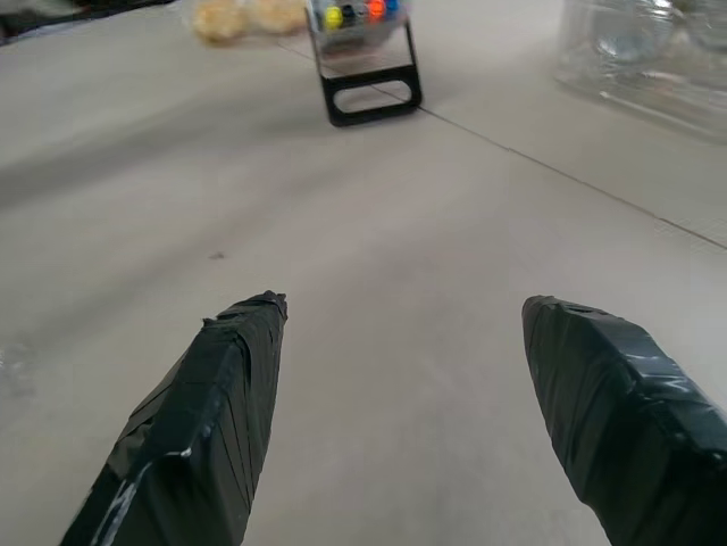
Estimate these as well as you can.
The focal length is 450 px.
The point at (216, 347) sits 7.0 cm from the camera.
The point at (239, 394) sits 6.7 cm from the camera.
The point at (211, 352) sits 6.8 cm from the camera.
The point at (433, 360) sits 17.9 cm from the camera.
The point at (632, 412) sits 6.1 cm from the camera.
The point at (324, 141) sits 34.6 cm from the camera.
